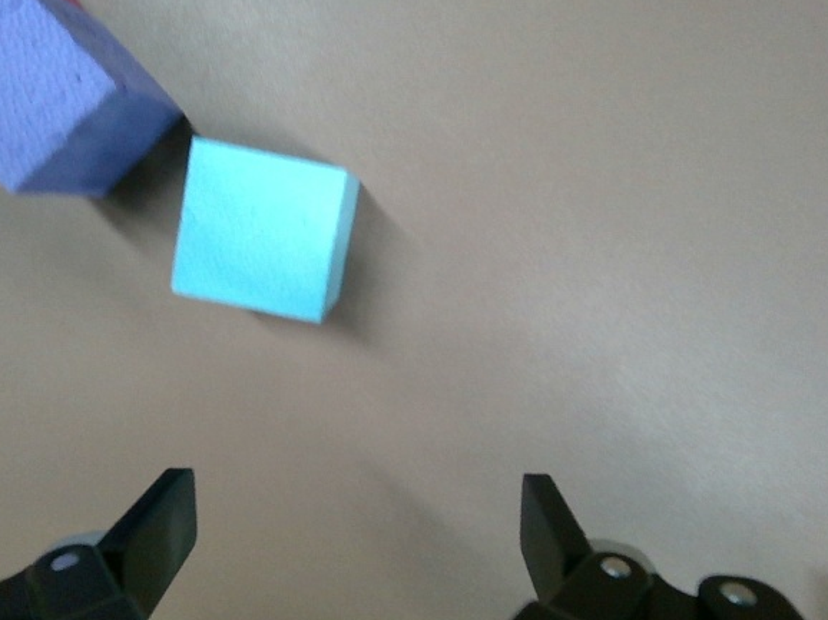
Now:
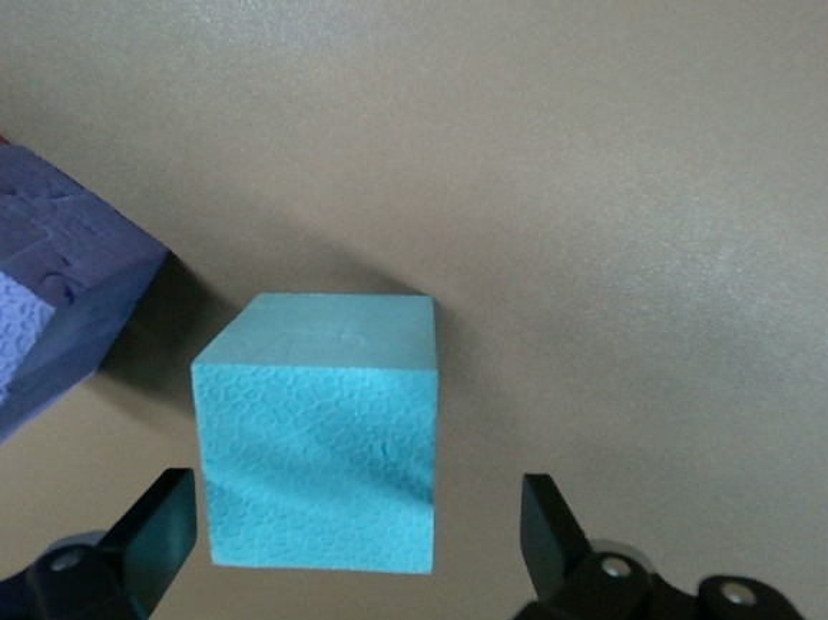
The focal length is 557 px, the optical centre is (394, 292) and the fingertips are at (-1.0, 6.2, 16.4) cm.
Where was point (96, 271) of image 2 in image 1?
[140, 90]
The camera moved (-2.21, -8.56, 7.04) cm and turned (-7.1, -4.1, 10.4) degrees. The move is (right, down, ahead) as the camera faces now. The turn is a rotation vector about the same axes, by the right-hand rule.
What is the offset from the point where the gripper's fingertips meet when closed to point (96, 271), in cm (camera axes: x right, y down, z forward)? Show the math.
Match in image 1: (140, 90)
Lens distortion: small
With the camera's turn undone = (140, 90) rotated by (7.1, 4.1, -10.4) degrees = (137, 64)
Disparity in y = 64 − 271 = -207 px
Pixels from centre = 64 − 292 = -228 px
Depth = (focal length × move down − pixels from centre × move ahead) / disparity = (557 × (-8.56) − (-228) × 7.04) / (-207) = (-4767.92 − (-1605.12)) / (-207) = -3162.8 / (-207) = 15.3 cm
Right of the camera = (x − centre x) × depth / focal length = (96 − 394) × 15.3 / 557 = -8.2 cm
Down from the camera = (y − centre y) × depth / focal length = (271 − 292) × 15.3 / 557 = -0.6 cm
Offset = (right, down, depth) − fingertips = (-8.2, -0.6, 15.3) − (-1.0, 6.2, 16.4) = (-7.2, -6.8, -1.1) cm
Is that point where the fingertips would close? no
